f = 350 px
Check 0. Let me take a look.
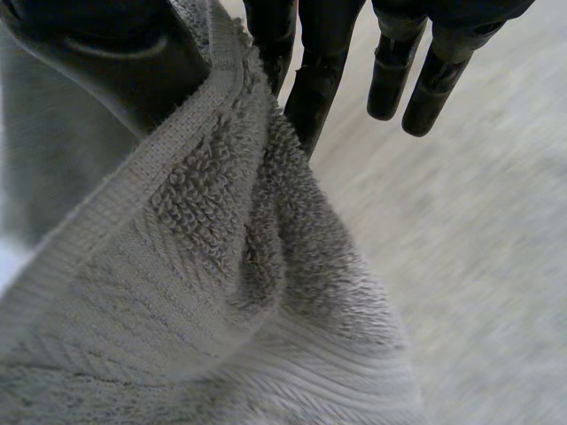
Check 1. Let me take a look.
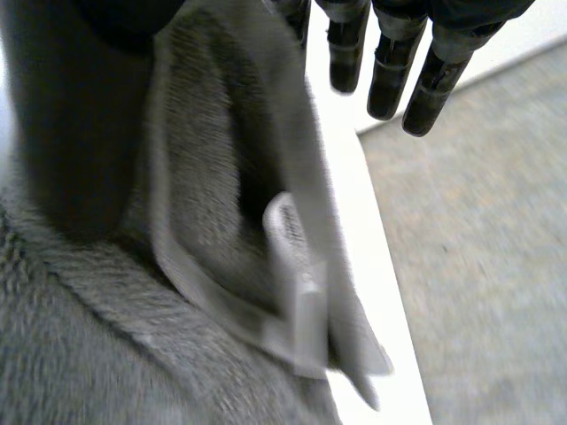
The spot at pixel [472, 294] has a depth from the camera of 57.2cm.
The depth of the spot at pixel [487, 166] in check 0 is 54.5cm.
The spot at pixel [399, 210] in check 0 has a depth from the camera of 58.1cm.
